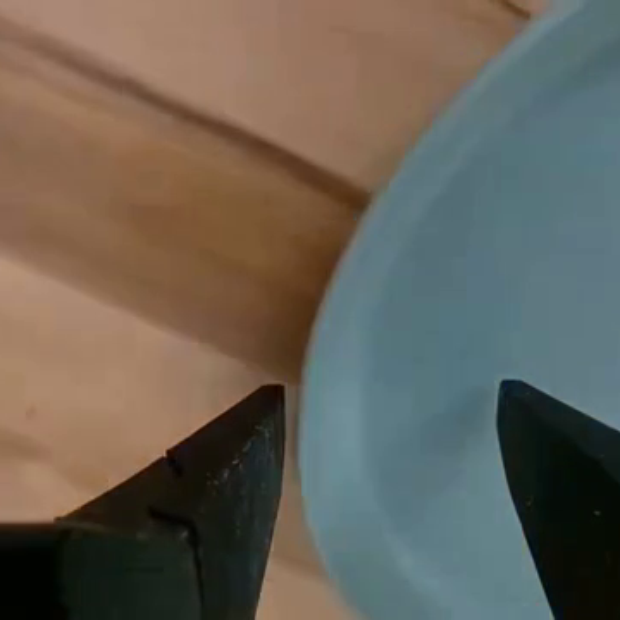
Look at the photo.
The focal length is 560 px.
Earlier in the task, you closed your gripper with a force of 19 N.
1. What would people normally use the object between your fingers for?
Serving or holding food
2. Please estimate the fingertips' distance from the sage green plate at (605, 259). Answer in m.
0.051 m
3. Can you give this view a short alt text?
Gripper at a pale blue plate's rim
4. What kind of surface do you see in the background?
Light brown wooden boards
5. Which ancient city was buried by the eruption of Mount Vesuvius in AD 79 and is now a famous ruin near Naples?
The city was Pompeii.
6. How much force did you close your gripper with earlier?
19 N
